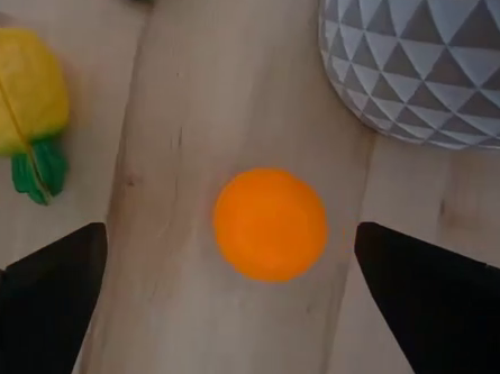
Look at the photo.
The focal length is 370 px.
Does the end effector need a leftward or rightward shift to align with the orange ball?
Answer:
Horizontally, the orange ball is offset from the gripper to the right.
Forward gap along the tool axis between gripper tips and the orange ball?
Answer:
In the pointing direction, the distance still to close between the jaws and the orange ball is 0.047 metres.
